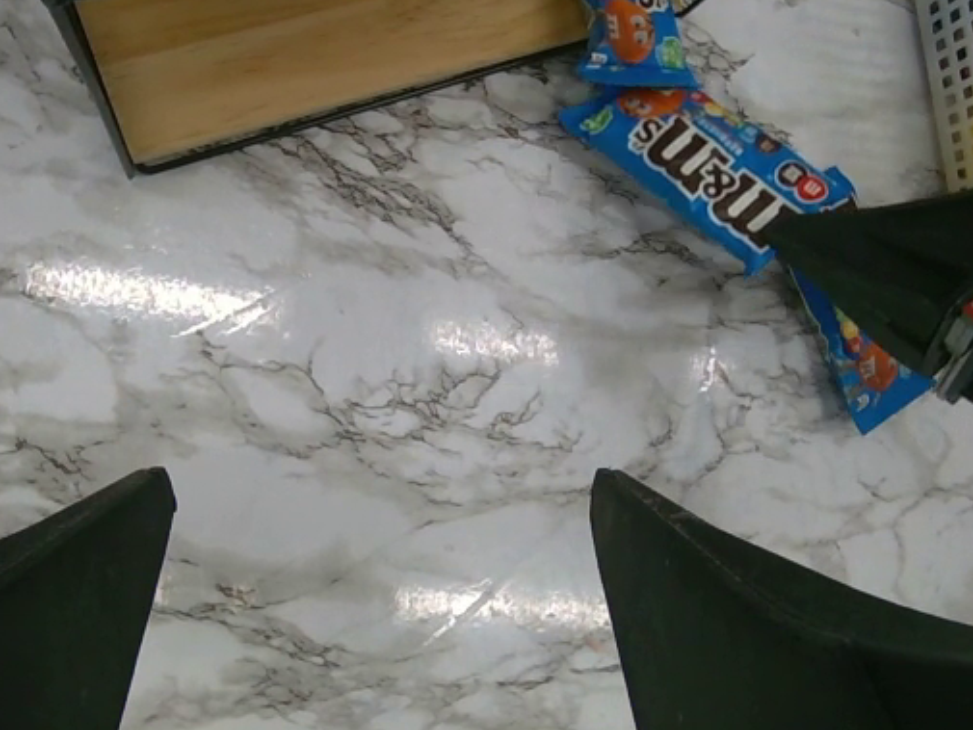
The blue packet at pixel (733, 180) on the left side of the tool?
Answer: No.
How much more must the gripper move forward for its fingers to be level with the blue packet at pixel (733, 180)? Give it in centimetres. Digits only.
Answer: 21
